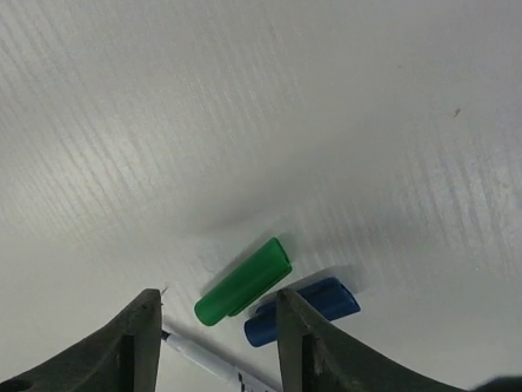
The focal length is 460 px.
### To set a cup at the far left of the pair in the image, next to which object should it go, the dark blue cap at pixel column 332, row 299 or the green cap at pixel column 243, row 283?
The green cap.

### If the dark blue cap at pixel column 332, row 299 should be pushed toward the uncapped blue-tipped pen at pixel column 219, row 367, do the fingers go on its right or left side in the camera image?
Right.

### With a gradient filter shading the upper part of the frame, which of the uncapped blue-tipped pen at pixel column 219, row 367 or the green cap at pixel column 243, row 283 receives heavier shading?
The green cap.

